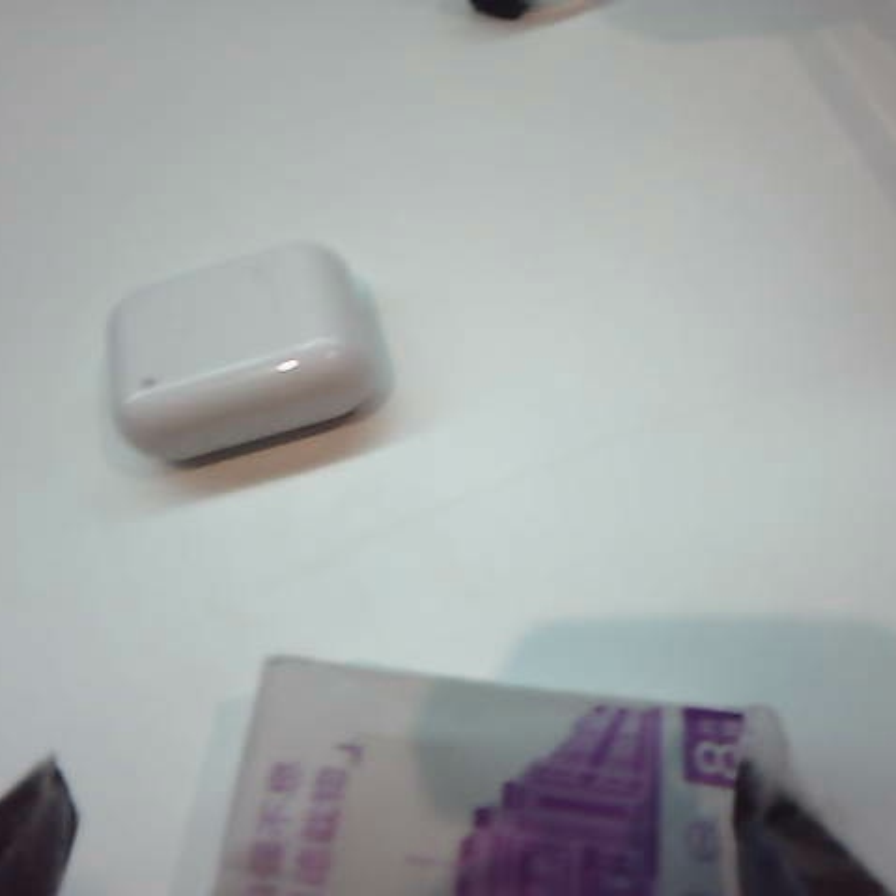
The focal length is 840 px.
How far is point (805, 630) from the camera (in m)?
0.154
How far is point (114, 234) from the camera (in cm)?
22.7
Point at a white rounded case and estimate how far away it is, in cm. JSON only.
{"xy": [247, 348], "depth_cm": 17.7}
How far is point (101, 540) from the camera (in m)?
0.181
